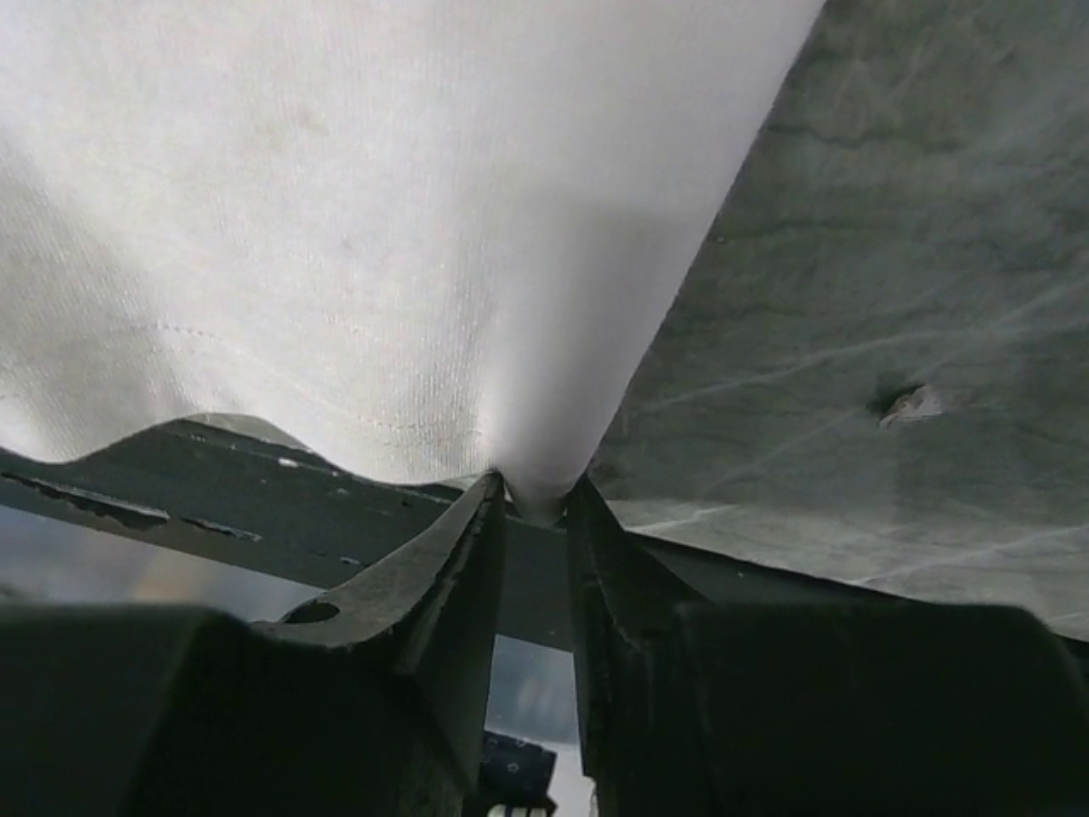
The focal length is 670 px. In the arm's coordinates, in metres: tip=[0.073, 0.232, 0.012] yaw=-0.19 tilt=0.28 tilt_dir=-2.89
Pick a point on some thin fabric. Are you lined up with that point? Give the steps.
Thin fabric: pixel (395, 230)
Going straight down, the gripper lands at: (533, 488)
Offset right in the image ~ -0.015 m
Offset up in the image ~ 0.077 m
Image right, in the arm's axes = (cos(yaw), sin(yaw)) = (cos(-0.19), sin(-0.19)) = (0.982, -0.189)
Image up, in the arm's axes = (-sin(yaw), cos(yaw)) = (0.189, 0.982)
Move = offset right * image right + offset up * image up = -0.015 * (0.982, -0.189) + 0.077 * (0.189, 0.982) = (0.000, 0.078) m
Target = tip + move = (0.073, 0.232) + (0.000, 0.078) = (0.073, 0.310) m
Length of the move = sqrt(0.000**2 + 0.078**2) = 0.078 m
Lined up (within 0.02 m)? 0.078 >= 0.02, so no
